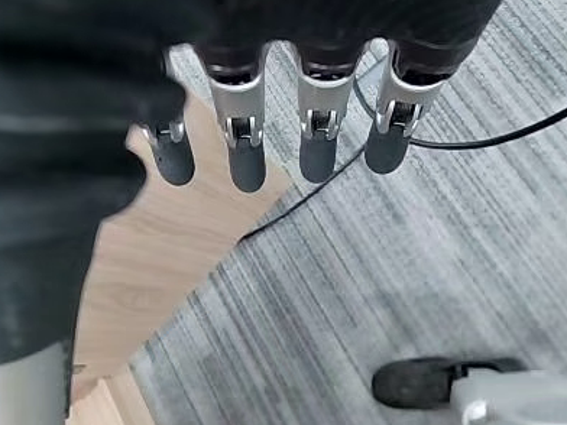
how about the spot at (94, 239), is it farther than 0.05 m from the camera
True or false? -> True
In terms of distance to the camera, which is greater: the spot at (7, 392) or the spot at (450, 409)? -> Looking at the spot at (7, 392) and the spot at (450, 409), the one further back is the spot at (450, 409).
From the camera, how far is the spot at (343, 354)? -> From where the picture was taken, the spot at (343, 354) is about 0.627 m away.
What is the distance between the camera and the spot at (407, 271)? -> From the viewpoint of this photo, the spot at (407, 271) is 0.626 m away.
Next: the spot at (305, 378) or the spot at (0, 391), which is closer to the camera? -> Looking at the spot at (305, 378) and the spot at (0, 391), what sits nearer the lens is the spot at (0, 391).
